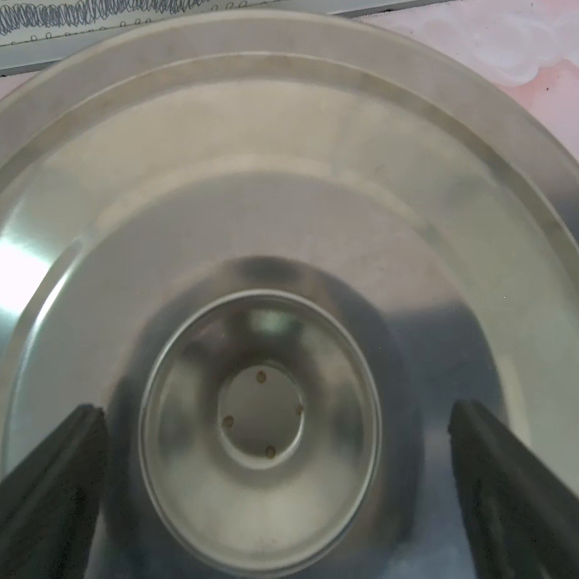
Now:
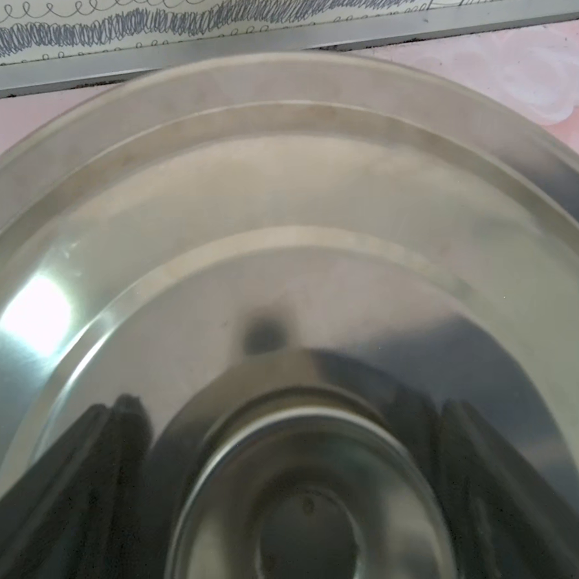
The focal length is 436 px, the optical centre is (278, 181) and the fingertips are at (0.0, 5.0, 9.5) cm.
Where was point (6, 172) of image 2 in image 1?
out of view
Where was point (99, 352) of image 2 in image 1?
[77, 270]
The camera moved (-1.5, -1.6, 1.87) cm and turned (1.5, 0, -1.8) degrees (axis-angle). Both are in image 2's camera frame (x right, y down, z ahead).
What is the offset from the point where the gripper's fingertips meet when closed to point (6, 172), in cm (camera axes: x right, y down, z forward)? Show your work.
Same point in image 1: out of view, so can't triangulate
Depth by eye ~ 13.3 cm
Right of the camera = (x - centre x) * depth / focal length = (6 - 278) * 13.3 / 436 = -8.3 cm
Down from the camera = (y - centre y) * depth / focal length = (172 - 181) * 13.3 / 436 = -0.3 cm
Offset = (right, down, depth) - fingertips = (-8.3, -0.3, 13.3) - (0.0, 5.0, 9.5) = (-8.3, -5.3, 3.8) cm
Would the fingertips close on that exact spot? no
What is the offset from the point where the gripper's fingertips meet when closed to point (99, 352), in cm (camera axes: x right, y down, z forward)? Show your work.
Same point in image 1: (77, 270)
Lens distortion: small
With the camera's turn undone = (77, 270) rotated by (-1.5, 0, 1.8) degrees = (73, 276)
Disparity in y = 276 - 352 = -76 px
Pixels from centre = 276 - 181 = 95 px
Depth = (focal length * move down - pixels from centre * move ahead) / disparity = (436 * (-1.6) - 95 * 1.87) / (-76) = (-697.6 - 177.65) / (-76) = -875.25 / (-76) = 11.5 cm
Right of the camera ~ -4.7 cm
Down from the camera ~ 4.2 cm
Offset = (right, down, depth) - fingertips = (-4.7, 4.2, 11.5) - (0.0, 5.0, 9.5) = (-4.7, -0.8, 2.0) cm
Would the fingertips close on that exact spot? no
